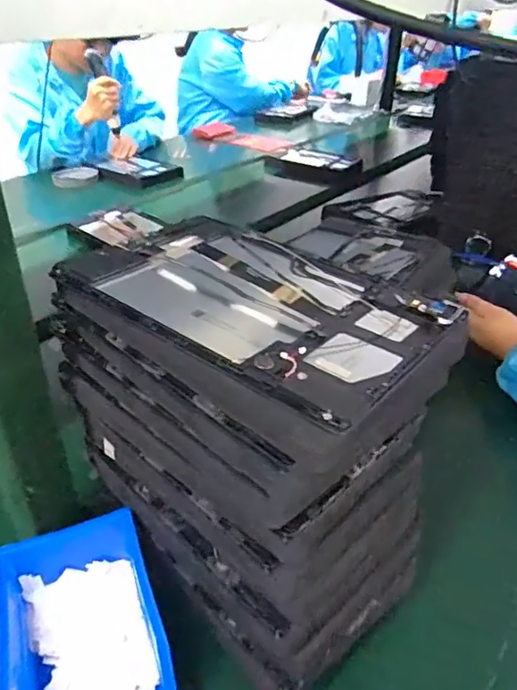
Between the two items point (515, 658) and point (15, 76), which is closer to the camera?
point (515, 658)

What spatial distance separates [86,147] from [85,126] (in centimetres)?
21.1

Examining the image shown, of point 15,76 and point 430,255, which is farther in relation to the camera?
point 15,76

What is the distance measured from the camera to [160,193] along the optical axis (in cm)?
146.7

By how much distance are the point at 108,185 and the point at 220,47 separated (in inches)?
50.57

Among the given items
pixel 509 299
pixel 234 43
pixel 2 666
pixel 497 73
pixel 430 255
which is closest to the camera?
pixel 2 666

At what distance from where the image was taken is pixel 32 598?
17.02 inches

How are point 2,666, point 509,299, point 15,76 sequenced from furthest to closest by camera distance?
1. point 15,76
2. point 509,299
3. point 2,666

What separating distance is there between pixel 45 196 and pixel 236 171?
58.4 cm

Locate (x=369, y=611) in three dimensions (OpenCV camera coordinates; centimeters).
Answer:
(8.2, 19.7, 39.8)

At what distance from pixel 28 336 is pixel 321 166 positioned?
4.638ft

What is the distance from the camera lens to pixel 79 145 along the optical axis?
152.6 cm

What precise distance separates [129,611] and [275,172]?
145.1 cm

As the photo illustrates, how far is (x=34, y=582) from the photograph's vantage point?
0.438m

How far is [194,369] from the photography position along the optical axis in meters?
0.293

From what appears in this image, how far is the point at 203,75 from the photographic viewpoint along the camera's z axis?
2374mm

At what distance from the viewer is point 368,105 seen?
2.663m

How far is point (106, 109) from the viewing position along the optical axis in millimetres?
1411

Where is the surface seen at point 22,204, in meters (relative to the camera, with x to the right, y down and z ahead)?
(-0.712, -0.424, 1.596)

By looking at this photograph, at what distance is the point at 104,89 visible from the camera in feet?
4.500

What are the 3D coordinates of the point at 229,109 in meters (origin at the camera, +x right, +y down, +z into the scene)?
(-0.134, -1.106, 2.482)

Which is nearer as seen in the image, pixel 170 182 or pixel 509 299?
pixel 509 299

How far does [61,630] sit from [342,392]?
320 mm
